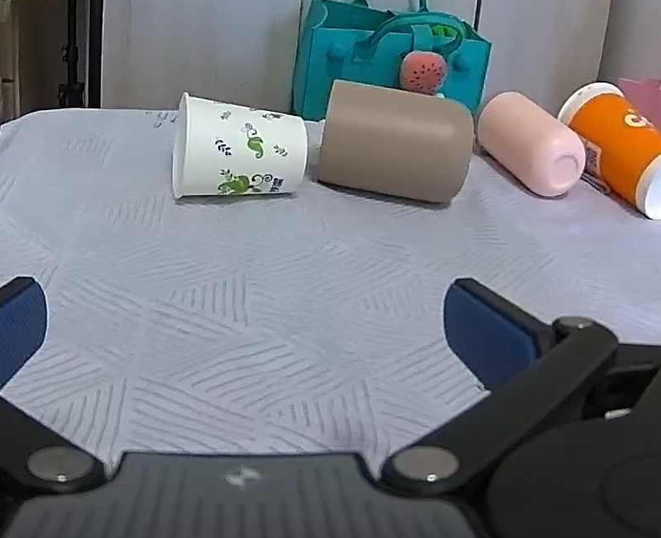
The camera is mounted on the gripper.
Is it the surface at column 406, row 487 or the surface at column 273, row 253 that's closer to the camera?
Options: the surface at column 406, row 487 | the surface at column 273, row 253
the surface at column 406, row 487
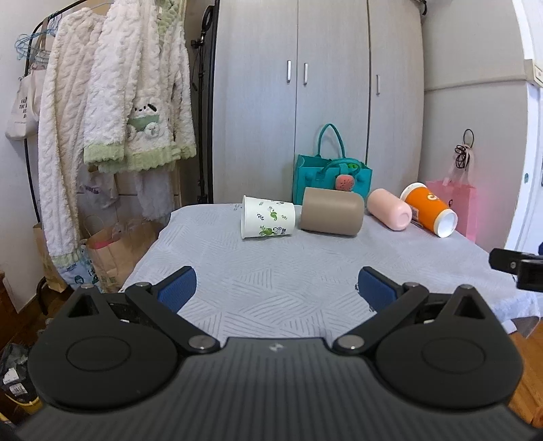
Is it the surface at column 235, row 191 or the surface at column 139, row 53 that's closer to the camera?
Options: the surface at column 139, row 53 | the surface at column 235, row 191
the surface at column 139, row 53
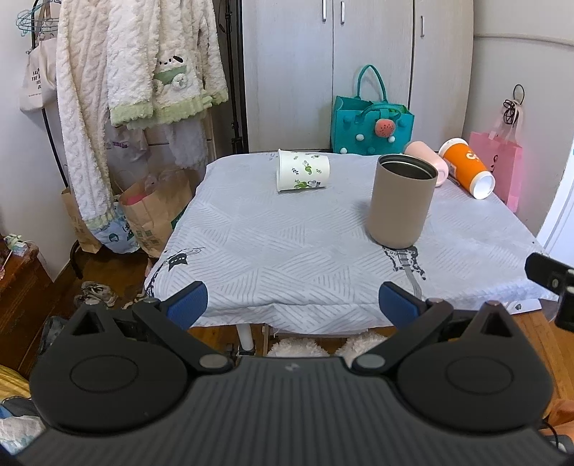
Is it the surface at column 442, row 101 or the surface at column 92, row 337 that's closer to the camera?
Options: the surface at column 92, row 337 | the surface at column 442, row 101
the surface at column 92, row 337
